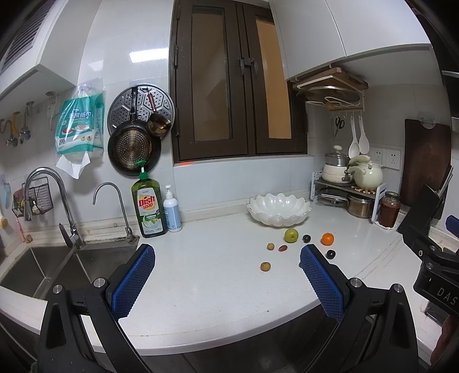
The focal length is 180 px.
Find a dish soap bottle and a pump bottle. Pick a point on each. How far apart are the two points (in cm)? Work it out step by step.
Dish soap bottle: pixel (148, 206), depth ≈ 60.6 cm
Pump bottle: pixel (172, 209), depth ≈ 65.2 cm
Offset across the image ≈ 8.1 cm
Depth offset = 65.2 - 60.6 = 4.6 cm
Total distance = √(offset across the image² + depth offset²) = √(8.1² + 4.6²) = 9.3 cm
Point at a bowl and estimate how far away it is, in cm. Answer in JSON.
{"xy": [279, 209], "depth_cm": 82.3}
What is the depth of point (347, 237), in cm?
53.5
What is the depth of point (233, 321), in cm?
29.0
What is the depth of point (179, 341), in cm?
23.7
